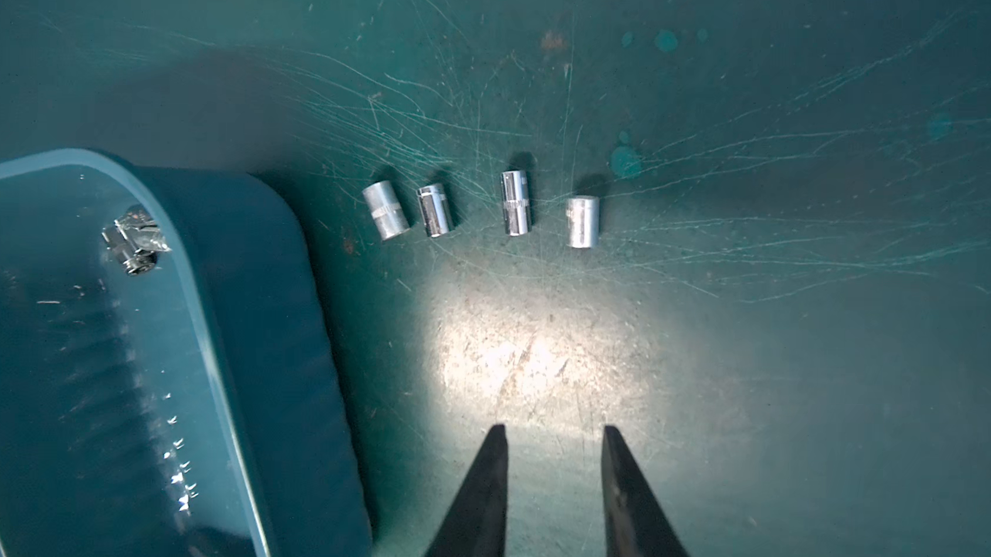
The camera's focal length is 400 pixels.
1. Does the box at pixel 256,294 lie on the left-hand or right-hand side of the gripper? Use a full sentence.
To grasp the box at pixel 256,294, the jaws have to slide left.
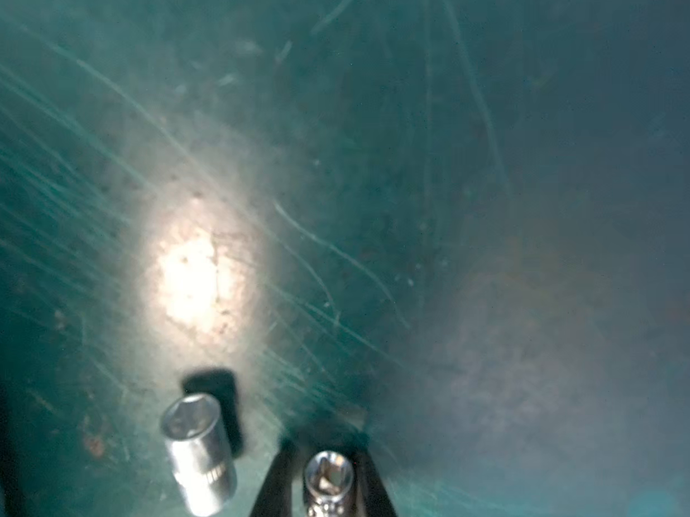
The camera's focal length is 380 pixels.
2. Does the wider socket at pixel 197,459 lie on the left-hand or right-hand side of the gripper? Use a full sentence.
To grasp the wider socket at pixel 197,459, the jaws have to slide left.
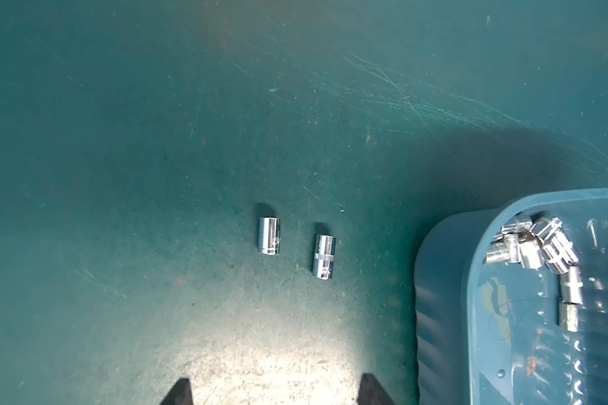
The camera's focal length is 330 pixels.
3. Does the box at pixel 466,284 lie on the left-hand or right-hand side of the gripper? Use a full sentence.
To grasp the box at pixel 466,284, the jaws have to slide right.
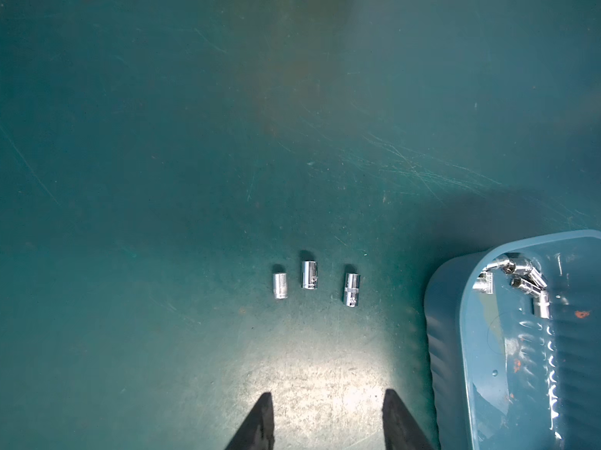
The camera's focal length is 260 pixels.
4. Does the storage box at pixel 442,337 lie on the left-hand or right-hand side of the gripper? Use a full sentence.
To grasp the storage box at pixel 442,337, the jaws have to slide right.
